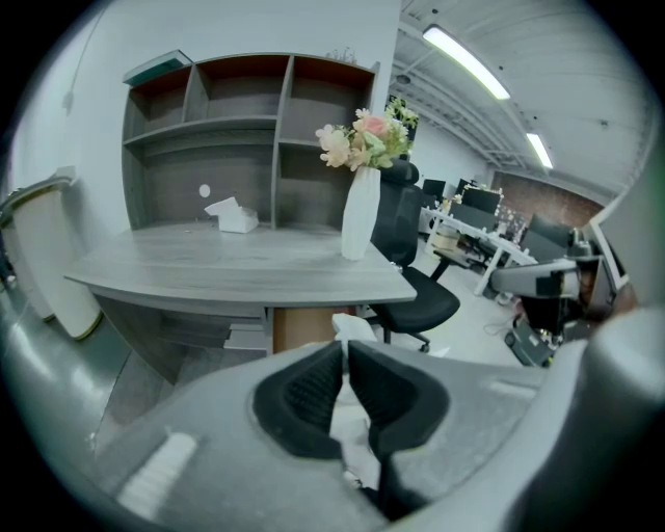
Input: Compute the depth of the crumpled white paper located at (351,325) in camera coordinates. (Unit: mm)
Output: 120 millimetres
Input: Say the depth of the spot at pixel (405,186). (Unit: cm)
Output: 90.0 centimetres
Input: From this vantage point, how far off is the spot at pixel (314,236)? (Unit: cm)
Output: 48.6 centimetres
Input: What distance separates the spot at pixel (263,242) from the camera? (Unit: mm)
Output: 393 millimetres
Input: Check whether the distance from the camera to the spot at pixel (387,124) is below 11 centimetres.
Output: No
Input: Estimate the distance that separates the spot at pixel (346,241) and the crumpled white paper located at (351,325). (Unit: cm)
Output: 26.4 centimetres
